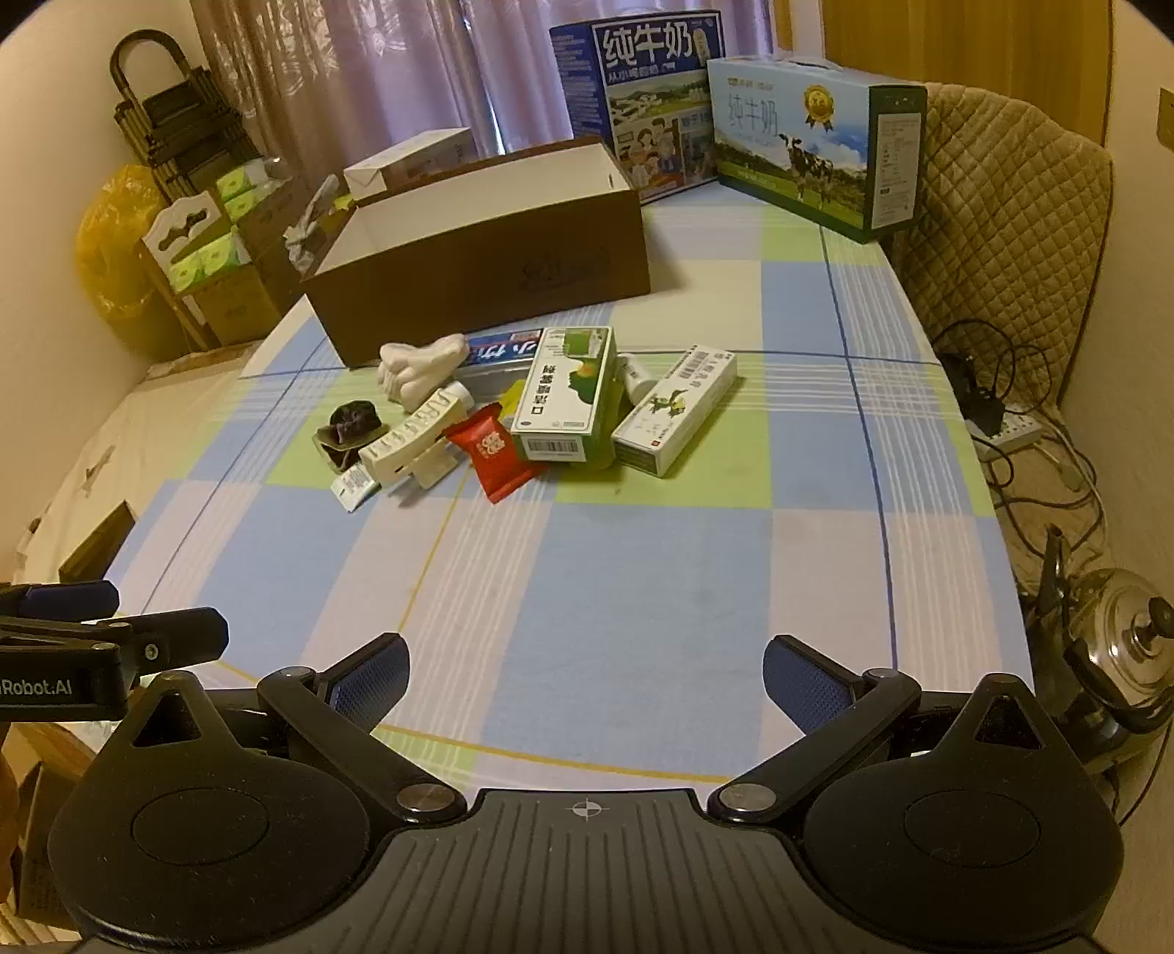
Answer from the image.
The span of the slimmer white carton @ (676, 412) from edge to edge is 4 cm.
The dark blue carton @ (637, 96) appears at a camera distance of 56 cm.
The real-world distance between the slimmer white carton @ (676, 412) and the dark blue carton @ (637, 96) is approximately 49 cm.
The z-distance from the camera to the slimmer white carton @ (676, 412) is 38 cm.
